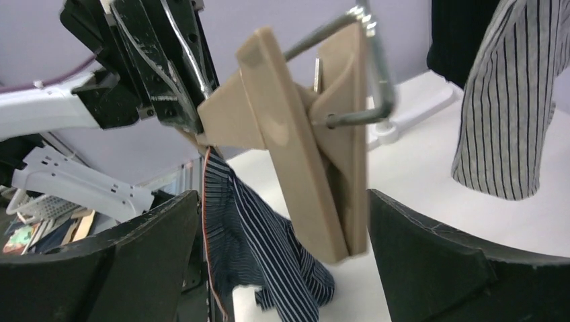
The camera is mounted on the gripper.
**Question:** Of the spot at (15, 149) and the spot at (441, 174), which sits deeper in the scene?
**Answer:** The spot at (441, 174).

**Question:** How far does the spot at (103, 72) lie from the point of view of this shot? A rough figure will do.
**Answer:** Approximately 35 cm.

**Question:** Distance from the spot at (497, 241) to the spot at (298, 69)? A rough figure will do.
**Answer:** Approximately 57 cm.

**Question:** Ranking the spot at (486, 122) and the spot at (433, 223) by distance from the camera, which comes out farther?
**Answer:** The spot at (486, 122).

